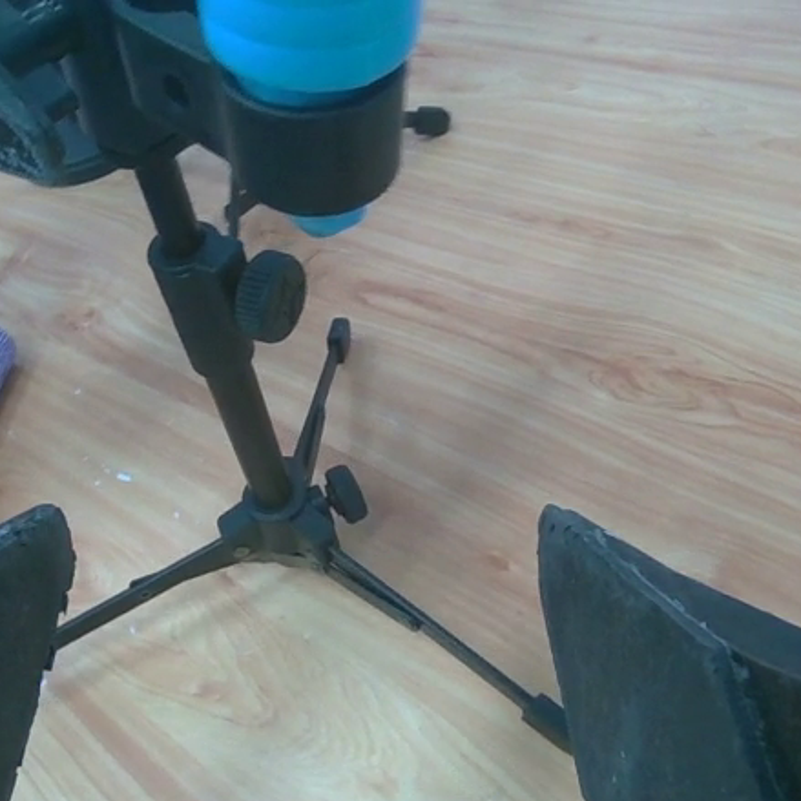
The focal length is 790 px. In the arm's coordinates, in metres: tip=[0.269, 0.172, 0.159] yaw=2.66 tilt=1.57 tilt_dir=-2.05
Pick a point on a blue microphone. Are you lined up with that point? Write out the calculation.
Blue microphone: pixel (305, 50)
Spot straight below the gripper: (413, 762)
Error right in the image: about 0.021 m, after correcting for the viewing angle (in raw pixels, the point is left of the landing spot)
Error up in the image: about 0.029 m
Image right, in the arm's axes = (cos(yaw), sin(yaw)) = (cos(2.66), sin(2.66)) = (-0.886, 0.463)
Image up, in the arm's axes = (-sin(yaw), cos(yaw)) = (-0.463, -0.886)
Move = error right * image right + error up * image up = 0.021 * (-0.886, 0.463) + 0.029 * (-0.463, -0.886) = (-0.032, -0.016) m
New position = tip + move = (0.269, 0.172) + (-0.032, -0.016) = (0.237, 0.156) m
Length of the move = sqrt((-0.032)^2 + (-0.016)^2) = 0.036 m
Lined up (within 0.02 m)? 0.036 >= 0.02, so no
